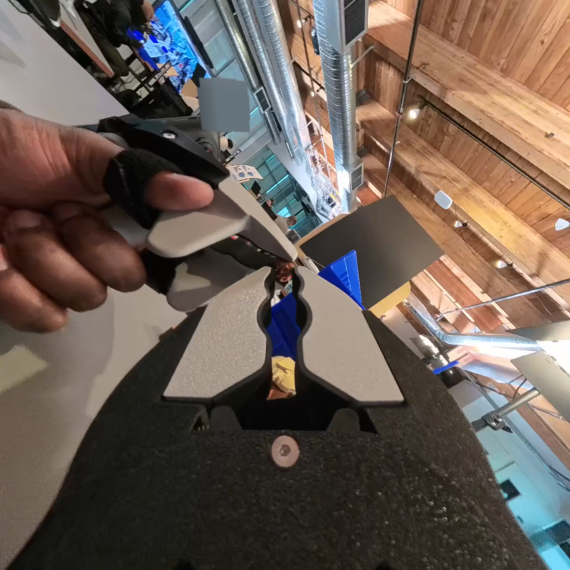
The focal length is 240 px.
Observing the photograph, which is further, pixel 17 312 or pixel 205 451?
pixel 17 312

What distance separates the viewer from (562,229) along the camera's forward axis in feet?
8.634

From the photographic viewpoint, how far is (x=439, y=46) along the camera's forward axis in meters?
2.419

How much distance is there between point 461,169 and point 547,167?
1.422m

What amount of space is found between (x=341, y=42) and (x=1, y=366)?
11.232 feet

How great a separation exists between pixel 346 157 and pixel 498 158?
218.8cm

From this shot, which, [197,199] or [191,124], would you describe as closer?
[197,199]

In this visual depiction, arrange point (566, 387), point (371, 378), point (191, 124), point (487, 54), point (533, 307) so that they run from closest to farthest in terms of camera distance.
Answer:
point (371, 378) → point (191, 124) → point (566, 387) → point (487, 54) → point (533, 307)

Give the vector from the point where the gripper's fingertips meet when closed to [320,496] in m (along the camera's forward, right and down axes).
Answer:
(-0.101, 0.007, 0.047)

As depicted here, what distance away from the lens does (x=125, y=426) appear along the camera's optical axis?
57 mm

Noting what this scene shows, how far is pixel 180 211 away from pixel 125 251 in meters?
0.036

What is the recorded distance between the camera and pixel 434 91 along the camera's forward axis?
7.991 feet

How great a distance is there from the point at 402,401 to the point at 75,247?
14.8cm

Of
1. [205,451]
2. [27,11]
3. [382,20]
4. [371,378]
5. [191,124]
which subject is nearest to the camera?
[205,451]

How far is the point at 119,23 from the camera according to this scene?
2671 millimetres

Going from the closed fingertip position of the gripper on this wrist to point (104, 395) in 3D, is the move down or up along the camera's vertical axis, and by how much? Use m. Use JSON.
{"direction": "down", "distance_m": 0.078}

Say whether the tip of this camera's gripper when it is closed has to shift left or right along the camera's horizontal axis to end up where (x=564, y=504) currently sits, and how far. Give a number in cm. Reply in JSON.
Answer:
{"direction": "right", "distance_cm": 579.6}

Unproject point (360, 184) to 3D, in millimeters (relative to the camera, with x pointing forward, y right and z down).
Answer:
(4892, 1540, -2062)

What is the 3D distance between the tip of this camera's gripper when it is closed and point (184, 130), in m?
0.146

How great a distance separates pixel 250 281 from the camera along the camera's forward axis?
11.2 cm

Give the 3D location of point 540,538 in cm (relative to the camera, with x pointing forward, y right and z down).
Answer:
(488.7, 522.1, 519.1)

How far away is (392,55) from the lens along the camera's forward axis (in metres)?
2.611

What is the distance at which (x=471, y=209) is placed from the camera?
10.393ft

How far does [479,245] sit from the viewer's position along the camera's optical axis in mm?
3948

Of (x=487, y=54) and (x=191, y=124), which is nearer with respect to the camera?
(x=191, y=124)

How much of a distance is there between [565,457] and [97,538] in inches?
324.84

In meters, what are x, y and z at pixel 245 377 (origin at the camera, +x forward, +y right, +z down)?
(0.068, -0.011, 0.027)
